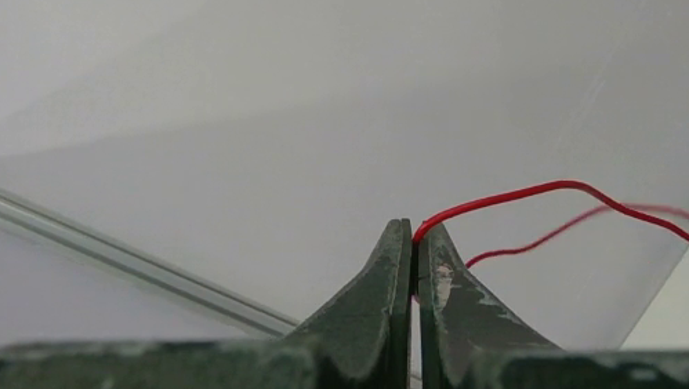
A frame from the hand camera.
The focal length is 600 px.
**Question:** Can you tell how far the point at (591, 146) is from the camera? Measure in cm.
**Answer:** 75.4

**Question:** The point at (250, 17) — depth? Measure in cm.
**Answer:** 71.7

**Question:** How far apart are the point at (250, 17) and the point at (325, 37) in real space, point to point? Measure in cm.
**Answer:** 9.0

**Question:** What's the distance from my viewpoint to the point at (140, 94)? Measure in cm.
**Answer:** 74.6

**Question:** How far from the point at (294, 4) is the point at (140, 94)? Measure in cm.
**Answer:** 21.5

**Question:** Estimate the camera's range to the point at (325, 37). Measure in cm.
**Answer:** 72.2

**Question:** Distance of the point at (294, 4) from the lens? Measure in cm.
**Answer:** 71.1

